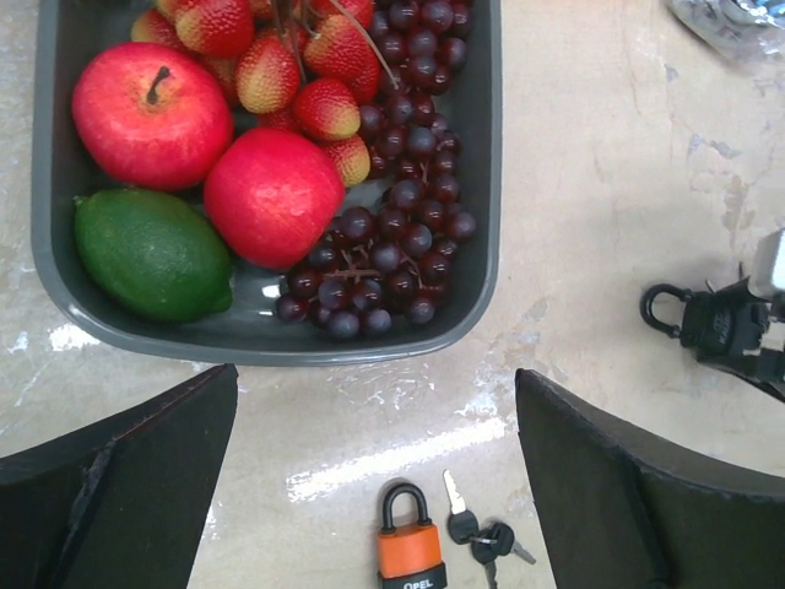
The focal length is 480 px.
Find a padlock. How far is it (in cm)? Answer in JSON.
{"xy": [410, 549], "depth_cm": 31.8}
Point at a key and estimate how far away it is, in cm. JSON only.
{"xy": [461, 522], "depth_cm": 34.8}
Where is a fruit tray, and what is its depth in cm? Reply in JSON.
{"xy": [247, 325], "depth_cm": 30.7}
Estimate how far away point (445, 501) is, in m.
0.351
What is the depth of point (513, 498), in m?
0.369
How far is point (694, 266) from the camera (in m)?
0.445
